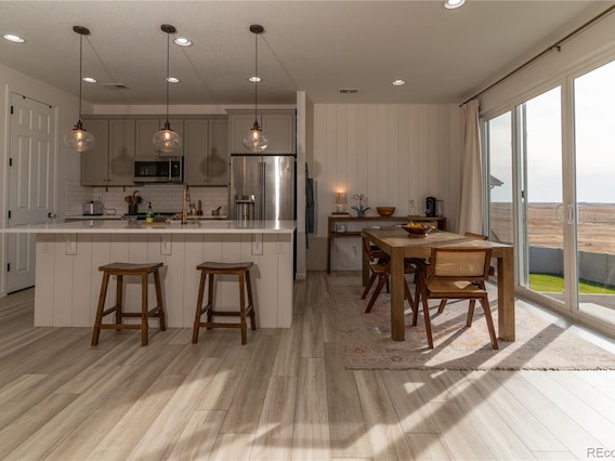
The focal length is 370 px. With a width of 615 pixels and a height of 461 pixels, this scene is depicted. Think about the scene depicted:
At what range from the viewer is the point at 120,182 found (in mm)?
5771

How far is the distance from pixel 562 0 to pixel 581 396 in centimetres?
296

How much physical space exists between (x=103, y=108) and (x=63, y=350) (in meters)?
4.72

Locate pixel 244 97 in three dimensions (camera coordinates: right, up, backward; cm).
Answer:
(-96, 202, -560)

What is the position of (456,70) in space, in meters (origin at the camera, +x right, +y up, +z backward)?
(1.82, 1.95, -4.48)

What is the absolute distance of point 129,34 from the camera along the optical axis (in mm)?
3491

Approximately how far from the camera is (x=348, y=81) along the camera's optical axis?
4860mm

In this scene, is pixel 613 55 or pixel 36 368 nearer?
pixel 36 368

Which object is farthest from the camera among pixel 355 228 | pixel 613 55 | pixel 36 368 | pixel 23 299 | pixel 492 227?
pixel 355 228

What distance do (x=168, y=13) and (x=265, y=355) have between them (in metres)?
2.91

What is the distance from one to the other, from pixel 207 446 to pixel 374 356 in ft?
4.28

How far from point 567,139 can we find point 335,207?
10.9ft

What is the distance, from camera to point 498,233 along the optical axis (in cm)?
493

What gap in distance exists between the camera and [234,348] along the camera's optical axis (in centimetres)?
271

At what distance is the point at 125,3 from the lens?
297 cm

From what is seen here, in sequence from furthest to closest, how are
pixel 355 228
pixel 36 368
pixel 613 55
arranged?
1. pixel 355 228
2. pixel 613 55
3. pixel 36 368

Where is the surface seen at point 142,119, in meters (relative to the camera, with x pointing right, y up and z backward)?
(-2.58, 1.73, -5.75)

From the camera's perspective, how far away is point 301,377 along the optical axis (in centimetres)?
225

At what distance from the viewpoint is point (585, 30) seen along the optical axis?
10.4ft

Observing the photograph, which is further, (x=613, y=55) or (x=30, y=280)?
(x=30, y=280)

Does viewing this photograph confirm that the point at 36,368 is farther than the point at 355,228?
No

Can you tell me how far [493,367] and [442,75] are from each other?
12.1 feet

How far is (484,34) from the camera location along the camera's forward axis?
3.51 meters
